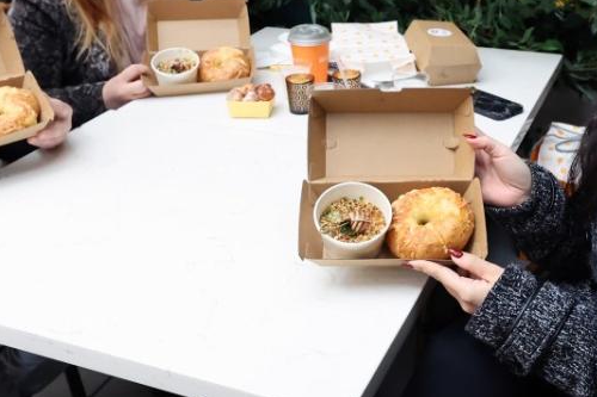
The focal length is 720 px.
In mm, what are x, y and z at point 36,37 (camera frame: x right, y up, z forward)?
(-803, 494, 2178)

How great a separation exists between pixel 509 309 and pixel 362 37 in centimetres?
124

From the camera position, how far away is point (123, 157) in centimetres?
166

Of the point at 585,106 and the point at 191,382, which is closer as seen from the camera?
the point at 191,382

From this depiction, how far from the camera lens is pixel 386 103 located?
1401mm

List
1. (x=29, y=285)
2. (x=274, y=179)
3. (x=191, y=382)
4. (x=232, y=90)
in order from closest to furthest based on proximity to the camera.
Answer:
(x=191, y=382), (x=29, y=285), (x=274, y=179), (x=232, y=90)

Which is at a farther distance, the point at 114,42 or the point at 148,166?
the point at 114,42

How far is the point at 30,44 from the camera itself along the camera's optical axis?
7.12 ft

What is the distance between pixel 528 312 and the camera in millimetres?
1144

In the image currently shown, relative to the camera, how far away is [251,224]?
4.55ft

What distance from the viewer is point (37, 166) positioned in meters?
1.65

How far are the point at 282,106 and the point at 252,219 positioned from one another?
1.86 feet

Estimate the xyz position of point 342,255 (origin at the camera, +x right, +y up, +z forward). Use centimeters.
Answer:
(7, -9, 122)

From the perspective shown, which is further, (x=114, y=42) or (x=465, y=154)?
(x=114, y=42)

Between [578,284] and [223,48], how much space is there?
1124mm

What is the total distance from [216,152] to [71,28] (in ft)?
2.81

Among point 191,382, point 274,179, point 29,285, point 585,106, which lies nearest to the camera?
point 191,382

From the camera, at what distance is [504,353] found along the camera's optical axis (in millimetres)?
1161

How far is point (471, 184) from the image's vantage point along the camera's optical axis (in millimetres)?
1323

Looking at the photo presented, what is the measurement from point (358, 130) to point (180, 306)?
0.50 metres

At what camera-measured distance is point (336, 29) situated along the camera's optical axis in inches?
88.7

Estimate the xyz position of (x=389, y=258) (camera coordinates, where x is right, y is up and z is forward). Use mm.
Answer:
(152, -98, 1216)

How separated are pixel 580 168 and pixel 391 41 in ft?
2.86
